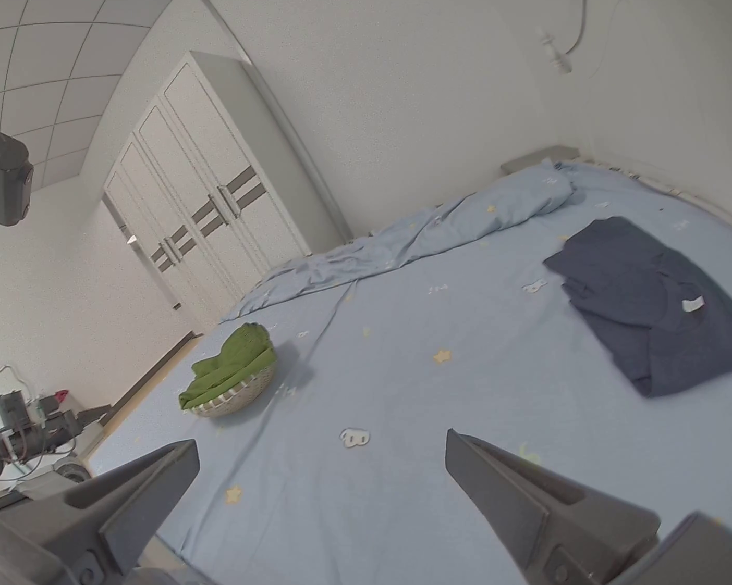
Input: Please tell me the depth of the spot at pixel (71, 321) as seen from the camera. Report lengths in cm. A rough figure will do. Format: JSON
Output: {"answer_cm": 197}
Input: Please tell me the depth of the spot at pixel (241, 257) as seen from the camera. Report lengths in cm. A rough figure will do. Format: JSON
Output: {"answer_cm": 176}
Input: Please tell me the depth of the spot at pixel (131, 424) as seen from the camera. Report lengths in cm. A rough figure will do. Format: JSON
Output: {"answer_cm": 69}
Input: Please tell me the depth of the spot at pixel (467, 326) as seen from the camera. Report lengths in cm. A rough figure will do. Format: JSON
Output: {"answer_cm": 50}
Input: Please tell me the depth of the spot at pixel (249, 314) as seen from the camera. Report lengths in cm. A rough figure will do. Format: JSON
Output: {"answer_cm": 122}
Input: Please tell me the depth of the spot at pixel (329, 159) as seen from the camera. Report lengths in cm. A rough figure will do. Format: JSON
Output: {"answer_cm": 179}
